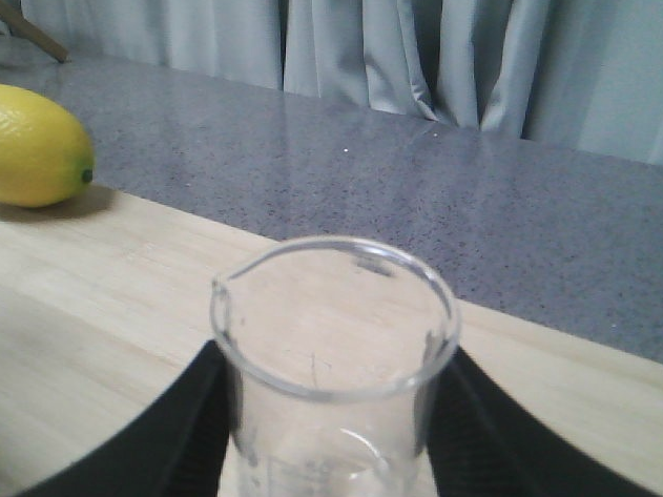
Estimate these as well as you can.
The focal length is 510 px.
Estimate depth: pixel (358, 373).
13.6 centimetres.

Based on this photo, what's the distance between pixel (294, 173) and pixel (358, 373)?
28.4 centimetres.

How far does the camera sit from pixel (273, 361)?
12.9 centimetres.

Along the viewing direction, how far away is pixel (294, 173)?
40.2 centimetres.

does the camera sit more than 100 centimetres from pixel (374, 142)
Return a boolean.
False

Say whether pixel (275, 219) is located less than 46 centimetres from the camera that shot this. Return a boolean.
True

